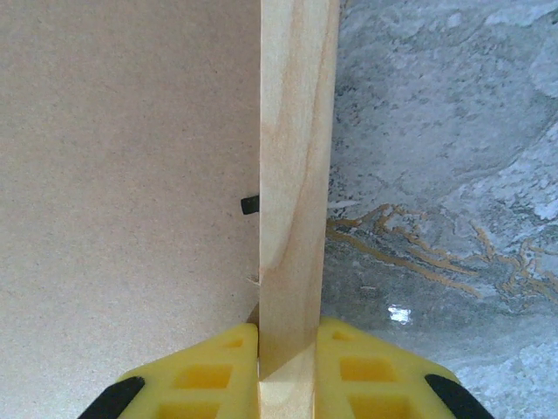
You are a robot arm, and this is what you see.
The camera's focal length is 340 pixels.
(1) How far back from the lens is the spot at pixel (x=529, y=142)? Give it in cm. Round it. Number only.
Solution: 8
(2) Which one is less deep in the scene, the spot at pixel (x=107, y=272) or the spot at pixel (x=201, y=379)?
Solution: spot at pixel (x=201, y=379)
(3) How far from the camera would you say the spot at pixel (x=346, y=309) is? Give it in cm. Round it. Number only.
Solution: 10
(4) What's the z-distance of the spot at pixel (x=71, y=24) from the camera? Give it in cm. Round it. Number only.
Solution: 9
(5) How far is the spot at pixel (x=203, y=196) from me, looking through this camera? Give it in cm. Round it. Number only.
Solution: 10
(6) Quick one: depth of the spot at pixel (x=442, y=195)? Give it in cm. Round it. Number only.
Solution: 9
